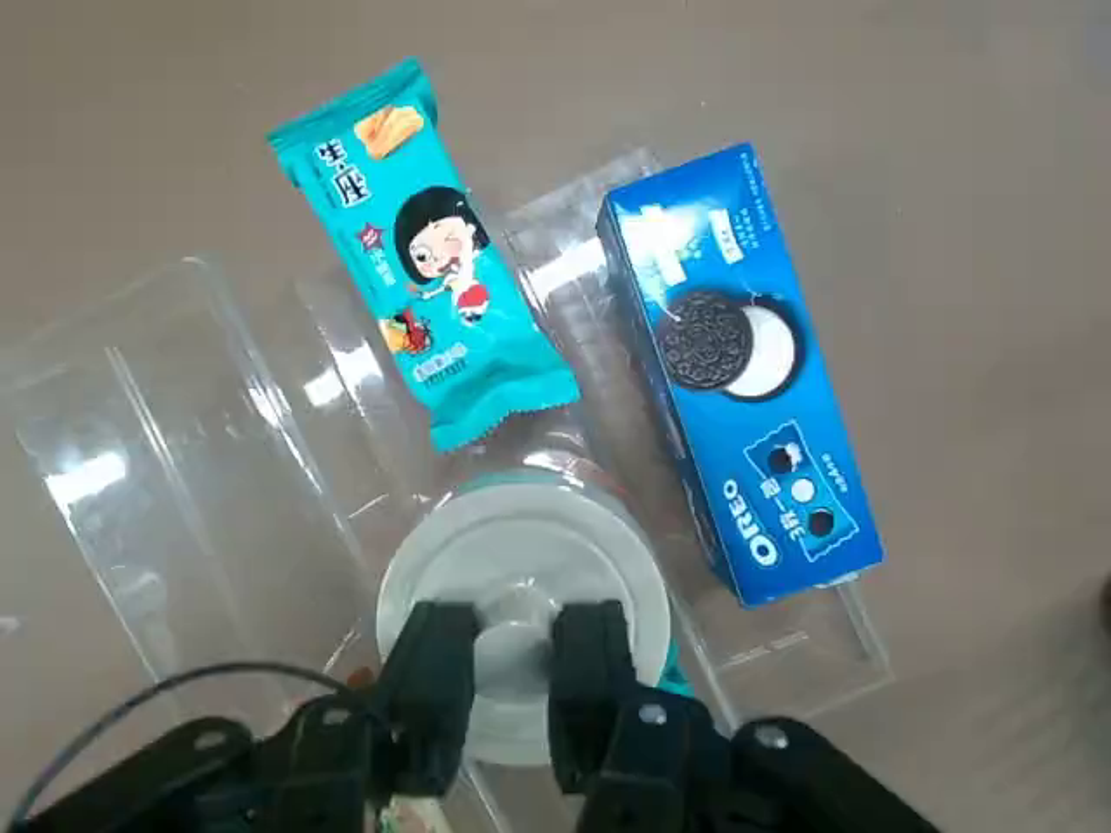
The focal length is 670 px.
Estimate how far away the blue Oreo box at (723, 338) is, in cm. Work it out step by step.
True span ≈ 17.2 cm
Endpoints: (667, 171), (807, 587)
Span in pixels = √((807 − 667)² + (587 − 171)²) = 439 px
Depth = focal length × true span / span in pixels = 670 × 17.2 / 439 = 26.3 cm
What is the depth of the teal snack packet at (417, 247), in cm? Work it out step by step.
True span ≈ 11.9 cm
Endpoints: (342, 98), (503, 419)
Span in pixels = √((503 − 342)² + (419 − 98)²) = 359 px
Depth = focal length × true span / span in pixels = 670 × 11.9 / 359 = 22.2 cm
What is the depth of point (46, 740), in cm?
35.4
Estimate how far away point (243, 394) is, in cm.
34.1
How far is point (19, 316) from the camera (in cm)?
33.6
